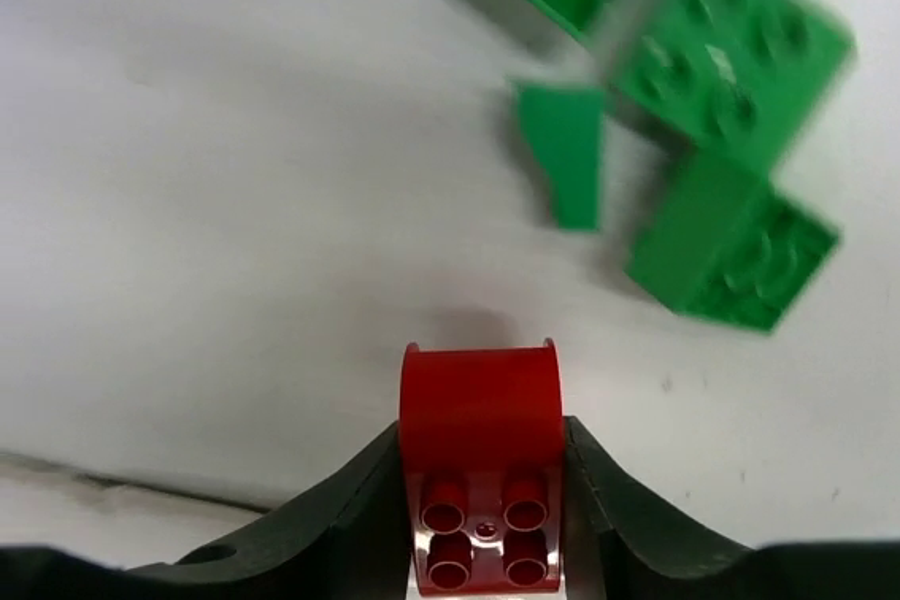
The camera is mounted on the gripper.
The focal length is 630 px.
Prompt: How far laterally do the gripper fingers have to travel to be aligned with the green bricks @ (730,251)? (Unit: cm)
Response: 5.3 centimetres to the right

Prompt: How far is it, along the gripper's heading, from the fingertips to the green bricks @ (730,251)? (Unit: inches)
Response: About 0.9 inches

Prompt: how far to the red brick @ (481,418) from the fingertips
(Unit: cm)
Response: About 2.9 centimetres

